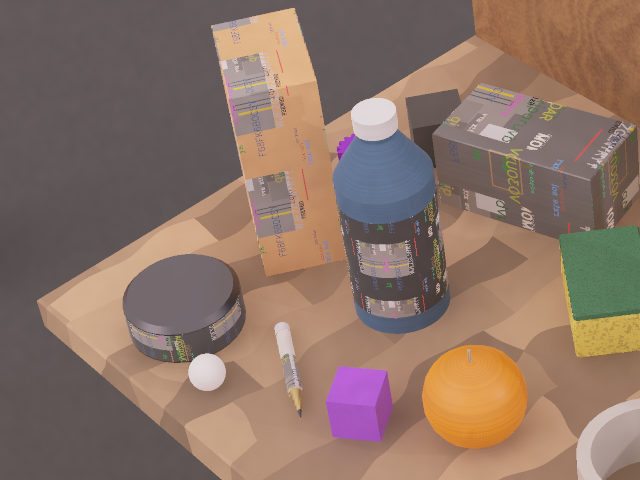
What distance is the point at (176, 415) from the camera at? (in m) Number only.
1.34

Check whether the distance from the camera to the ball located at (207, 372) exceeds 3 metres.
no

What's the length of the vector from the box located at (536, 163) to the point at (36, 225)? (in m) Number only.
1.45

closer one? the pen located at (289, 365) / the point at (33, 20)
pen located at (289, 365)

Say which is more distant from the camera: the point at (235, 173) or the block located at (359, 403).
point at (235, 173)

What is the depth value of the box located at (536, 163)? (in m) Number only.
1.38

